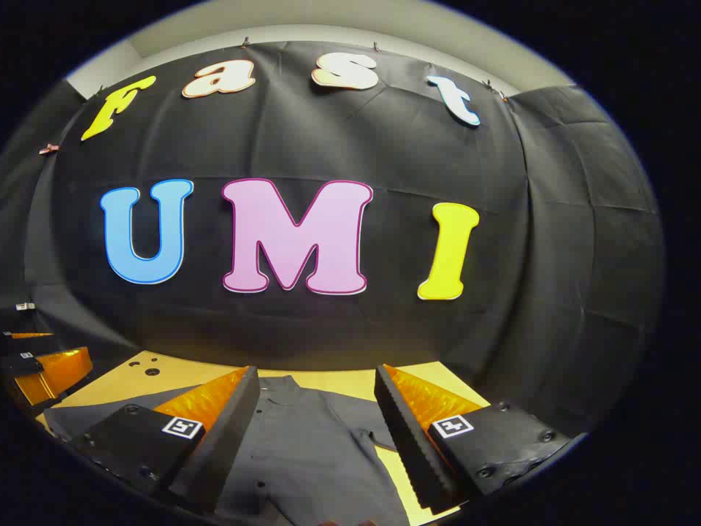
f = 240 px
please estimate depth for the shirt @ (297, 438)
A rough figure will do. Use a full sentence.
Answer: The range from the camera to the shirt @ (297, 438) is 0.34 m.
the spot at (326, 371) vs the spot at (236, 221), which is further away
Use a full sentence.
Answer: Between the spot at (326, 371) and the spot at (236, 221), the greater distance from the camera belongs to the spot at (326, 371).
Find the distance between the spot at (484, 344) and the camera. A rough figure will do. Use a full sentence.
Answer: From the look of it, the spot at (484, 344) is 0.73 m from the camera.
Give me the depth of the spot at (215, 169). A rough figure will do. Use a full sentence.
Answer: The z-distance from the camera to the spot at (215, 169) is 0.47 m.
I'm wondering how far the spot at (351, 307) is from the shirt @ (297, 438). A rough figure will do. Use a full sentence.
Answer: The direct distance between the shirt @ (297, 438) and the spot at (351, 307) works out to 0.39 m.
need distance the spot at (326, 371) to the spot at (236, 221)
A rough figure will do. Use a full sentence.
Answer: The segment joining the spot at (326, 371) and the spot at (236, 221) has a length of 0.56 m.
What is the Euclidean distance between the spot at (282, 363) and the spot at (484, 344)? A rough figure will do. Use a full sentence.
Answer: The straight-line distance between the spot at (282, 363) and the spot at (484, 344) is 0.72 m.
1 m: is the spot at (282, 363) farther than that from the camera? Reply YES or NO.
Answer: NO
